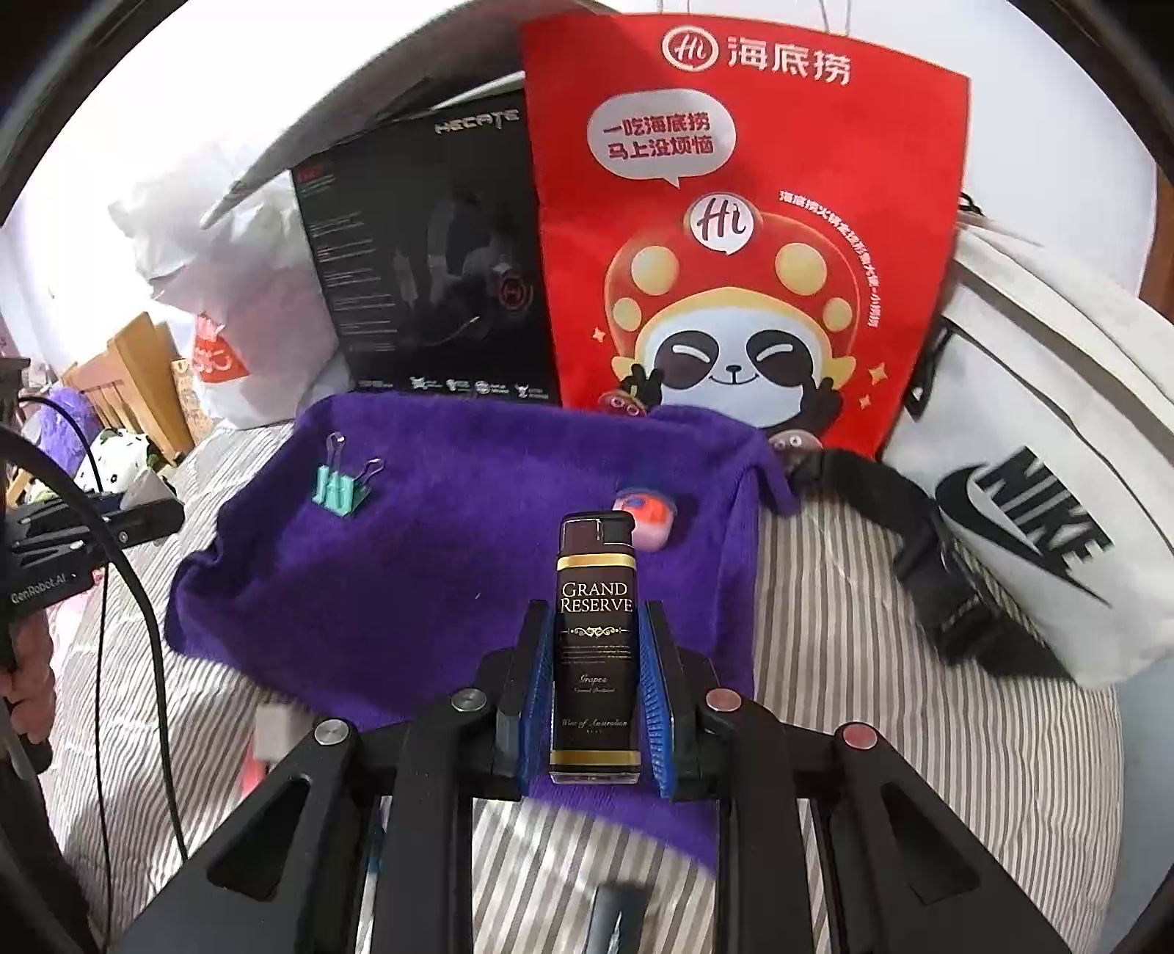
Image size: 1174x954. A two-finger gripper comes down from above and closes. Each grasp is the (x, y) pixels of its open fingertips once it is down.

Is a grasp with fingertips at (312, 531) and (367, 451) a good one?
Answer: No

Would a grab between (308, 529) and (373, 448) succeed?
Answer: No

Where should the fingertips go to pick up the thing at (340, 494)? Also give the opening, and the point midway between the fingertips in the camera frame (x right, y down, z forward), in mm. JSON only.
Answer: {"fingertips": [[314, 467], [373, 510]], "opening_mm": 85, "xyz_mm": [-179, -8, 280]}

